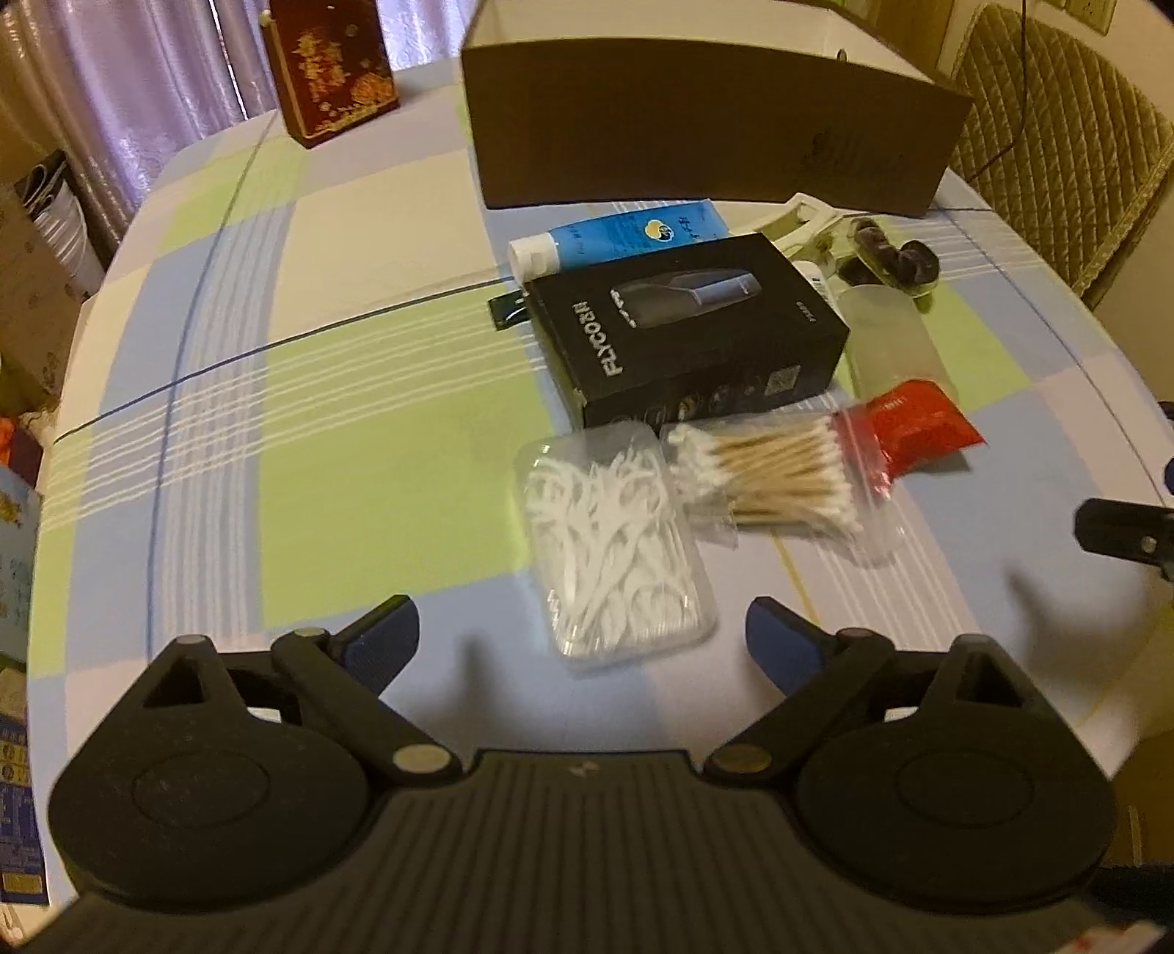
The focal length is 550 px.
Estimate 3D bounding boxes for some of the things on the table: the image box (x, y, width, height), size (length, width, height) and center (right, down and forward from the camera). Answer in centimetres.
1. cotton swab pack: [518, 422, 198, 242]; [8.4, 5.6, 2.7]; [0.9, 2.6, 20.3] cm
2. cotton swab pack: [663, 408, 229, 134]; [9.6, 5.8, 2.4]; [8.3, 0.2, 21.6] cm

